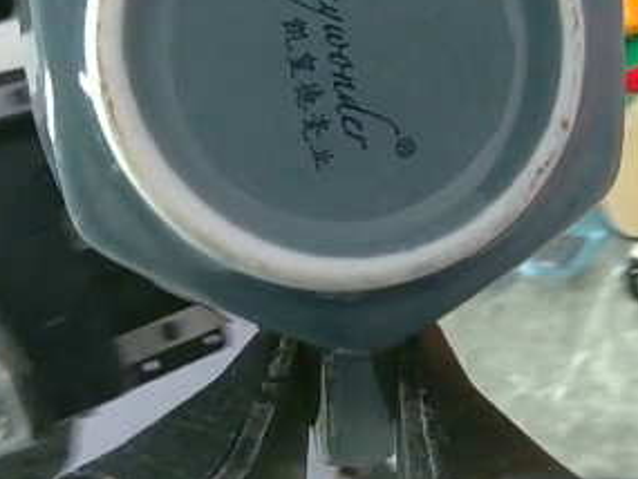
(1) The grey-blue mug near <336, 21>: less than 2 in from camera?
A) Yes
B) No
Solution: B
(2) What is the direct line distance between the surface at <377, 57> and the grey-blue mug near <336, 21>?
Solution: 0.2 in
(3) What depth would a depth sensor at the camera report for the surface at <610, 278>?
A) 10.9 in
B) 23.8 in
Solution: B
(4) In this image, which is closer: the surface at <104, 334> or the surface at <498, 236>?
A) the surface at <498, 236>
B) the surface at <104, 334>
Solution: A
(5) camera to the surface at <128, 462> distance pls
A) 3.3 in
B) 5.1 in
C) 2.1 in
Solution: A
